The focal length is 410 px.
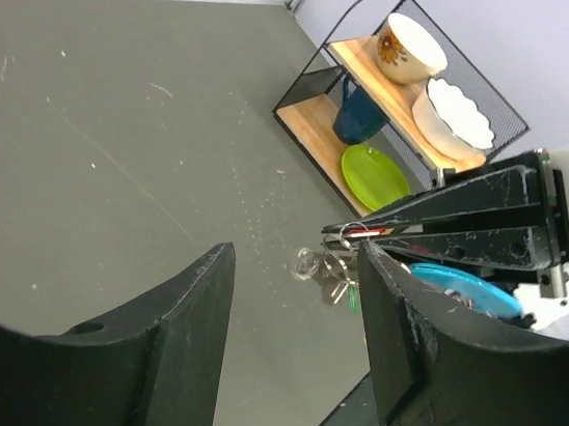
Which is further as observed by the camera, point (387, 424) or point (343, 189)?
point (343, 189)

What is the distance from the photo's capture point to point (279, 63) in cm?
80.2

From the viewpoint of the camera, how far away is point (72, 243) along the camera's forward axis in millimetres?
437

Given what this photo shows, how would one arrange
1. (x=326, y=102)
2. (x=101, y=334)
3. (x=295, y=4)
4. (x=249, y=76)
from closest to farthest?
1. (x=101, y=334)
2. (x=249, y=76)
3. (x=326, y=102)
4. (x=295, y=4)

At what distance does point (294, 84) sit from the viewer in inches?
25.82

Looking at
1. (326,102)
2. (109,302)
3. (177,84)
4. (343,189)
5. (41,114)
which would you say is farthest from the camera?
(326,102)

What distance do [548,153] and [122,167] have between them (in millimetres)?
459

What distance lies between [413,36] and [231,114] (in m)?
0.305

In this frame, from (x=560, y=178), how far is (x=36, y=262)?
44.7cm

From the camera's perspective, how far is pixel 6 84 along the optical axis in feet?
1.602

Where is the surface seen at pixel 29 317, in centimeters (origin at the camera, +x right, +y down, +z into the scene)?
(-23.9, 9.8, 38.5)

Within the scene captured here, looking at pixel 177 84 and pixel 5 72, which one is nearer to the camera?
pixel 5 72

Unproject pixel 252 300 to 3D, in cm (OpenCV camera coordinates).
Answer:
(-3.9, 10.8, 51.1)

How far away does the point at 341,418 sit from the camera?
0.489 meters

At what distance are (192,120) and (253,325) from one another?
0.315m

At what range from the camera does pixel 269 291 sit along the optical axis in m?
0.529

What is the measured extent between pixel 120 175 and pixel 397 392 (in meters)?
0.479

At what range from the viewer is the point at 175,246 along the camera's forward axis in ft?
1.623

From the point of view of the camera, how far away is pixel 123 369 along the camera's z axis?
5.8 cm

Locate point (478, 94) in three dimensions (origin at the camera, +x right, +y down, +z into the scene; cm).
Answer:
(30.9, -18.9, 63.2)

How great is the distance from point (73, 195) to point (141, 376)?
0.456 metres

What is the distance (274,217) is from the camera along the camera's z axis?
1.951ft
